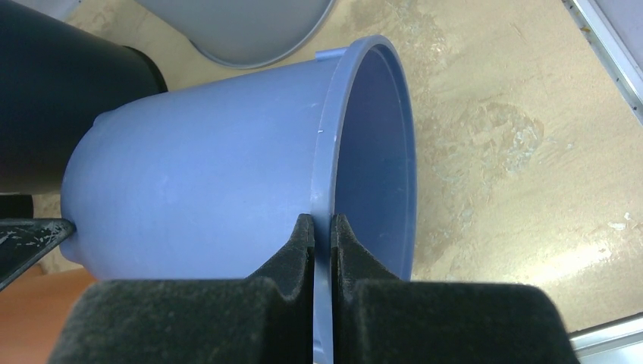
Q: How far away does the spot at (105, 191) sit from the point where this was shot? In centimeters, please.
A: That's 22.1cm.
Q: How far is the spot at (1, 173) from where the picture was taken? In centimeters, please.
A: The depth is 33.4cm.
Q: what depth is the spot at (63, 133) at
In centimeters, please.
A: Approximately 35.2cm.
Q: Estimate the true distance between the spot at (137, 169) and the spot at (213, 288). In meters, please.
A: About 0.206m apart.
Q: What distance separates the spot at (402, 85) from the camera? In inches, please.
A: Close to 9.3in.
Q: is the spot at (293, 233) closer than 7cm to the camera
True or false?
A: False.
